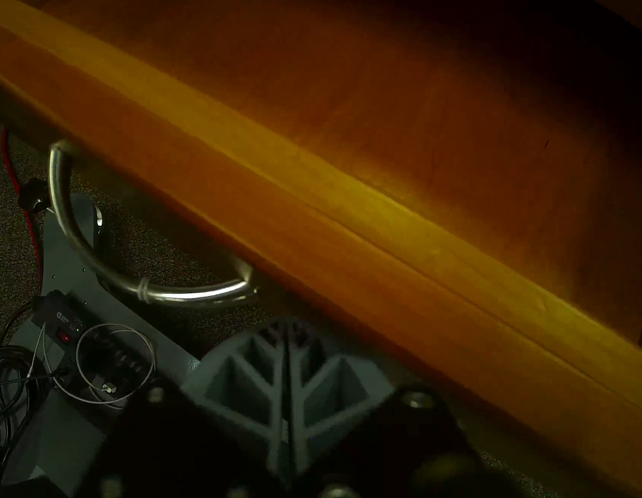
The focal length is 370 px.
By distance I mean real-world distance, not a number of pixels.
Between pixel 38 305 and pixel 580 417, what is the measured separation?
66.6 centimetres

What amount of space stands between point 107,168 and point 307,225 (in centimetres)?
6.3

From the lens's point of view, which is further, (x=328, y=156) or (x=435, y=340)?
(x=328, y=156)

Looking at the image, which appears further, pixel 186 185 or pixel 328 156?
pixel 328 156

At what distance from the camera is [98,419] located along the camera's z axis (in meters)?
0.458

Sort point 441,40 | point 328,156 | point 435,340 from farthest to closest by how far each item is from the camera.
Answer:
point 441,40
point 328,156
point 435,340

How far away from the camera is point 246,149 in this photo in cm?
9.0

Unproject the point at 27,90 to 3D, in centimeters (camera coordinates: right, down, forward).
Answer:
(-9.2, -4.9, 9.6)

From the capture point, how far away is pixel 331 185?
0.295 ft

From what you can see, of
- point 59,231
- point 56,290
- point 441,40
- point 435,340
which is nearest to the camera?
point 435,340

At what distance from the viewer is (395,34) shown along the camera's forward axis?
0.674 ft

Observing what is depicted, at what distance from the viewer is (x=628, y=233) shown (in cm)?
17.4

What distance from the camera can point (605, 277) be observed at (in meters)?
0.167

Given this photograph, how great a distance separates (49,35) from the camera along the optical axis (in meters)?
0.102

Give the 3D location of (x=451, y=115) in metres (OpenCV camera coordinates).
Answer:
(0.069, -0.069, 0.190)

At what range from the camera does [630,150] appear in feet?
0.618

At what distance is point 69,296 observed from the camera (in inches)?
21.61

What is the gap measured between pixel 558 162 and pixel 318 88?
0.131m

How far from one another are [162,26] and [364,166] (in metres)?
0.157

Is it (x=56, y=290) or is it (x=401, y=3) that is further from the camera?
(x=56, y=290)

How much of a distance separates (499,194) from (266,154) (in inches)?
5.20

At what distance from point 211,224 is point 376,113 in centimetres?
13.2

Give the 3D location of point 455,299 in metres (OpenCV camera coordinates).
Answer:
(0.030, 0.011, 0.083)
